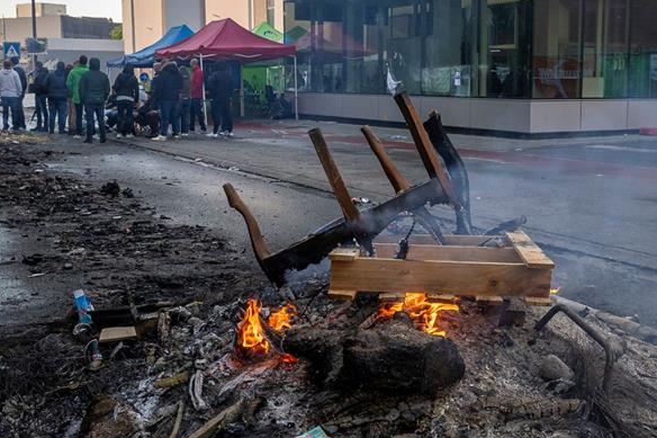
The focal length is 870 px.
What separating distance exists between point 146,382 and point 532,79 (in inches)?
613

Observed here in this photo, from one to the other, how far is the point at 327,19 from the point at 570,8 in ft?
31.0

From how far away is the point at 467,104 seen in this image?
65.9 feet

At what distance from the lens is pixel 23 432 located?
368 cm

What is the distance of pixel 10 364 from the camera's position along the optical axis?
4.41 m

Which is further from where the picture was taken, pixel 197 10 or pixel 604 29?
pixel 197 10

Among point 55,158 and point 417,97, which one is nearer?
point 55,158

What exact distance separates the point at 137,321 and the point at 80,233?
151 inches

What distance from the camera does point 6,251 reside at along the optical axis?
24.8 feet

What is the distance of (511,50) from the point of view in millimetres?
18643

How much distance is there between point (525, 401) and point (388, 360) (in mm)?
579

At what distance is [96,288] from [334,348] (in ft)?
10.2

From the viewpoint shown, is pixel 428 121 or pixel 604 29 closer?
pixel 428 121

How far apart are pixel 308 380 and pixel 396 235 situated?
1.94 meters

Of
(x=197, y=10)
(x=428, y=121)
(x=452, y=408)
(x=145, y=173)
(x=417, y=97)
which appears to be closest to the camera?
(x=452, y=408)

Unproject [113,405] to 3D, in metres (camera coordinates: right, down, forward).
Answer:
(-0.90, 0.78, 3.68)

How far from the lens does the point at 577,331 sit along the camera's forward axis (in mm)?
4171

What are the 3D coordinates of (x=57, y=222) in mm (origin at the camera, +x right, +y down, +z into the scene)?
(-2752, 43, 9135)

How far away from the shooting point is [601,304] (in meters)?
5.36

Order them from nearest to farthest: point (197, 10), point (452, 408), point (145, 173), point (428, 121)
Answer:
point (452, 408)
point (428, 121)
point (145, 173)
point (197, 10)

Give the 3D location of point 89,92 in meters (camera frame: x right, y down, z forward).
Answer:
(-5.35, -2.82, 20.22)

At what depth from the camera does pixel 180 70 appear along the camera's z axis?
2303 cm

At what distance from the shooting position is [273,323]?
405 centimetres
